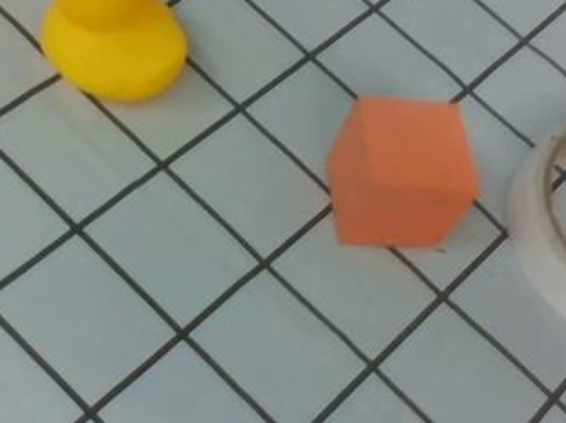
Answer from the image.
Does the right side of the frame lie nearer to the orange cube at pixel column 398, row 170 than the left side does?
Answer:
yes
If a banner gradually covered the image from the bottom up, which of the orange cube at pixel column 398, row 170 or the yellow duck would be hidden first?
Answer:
the orange cube
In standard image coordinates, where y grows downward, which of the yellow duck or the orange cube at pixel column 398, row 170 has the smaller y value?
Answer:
the yellow duck
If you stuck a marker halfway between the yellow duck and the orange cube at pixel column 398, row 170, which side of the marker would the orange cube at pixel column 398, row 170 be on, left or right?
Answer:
right
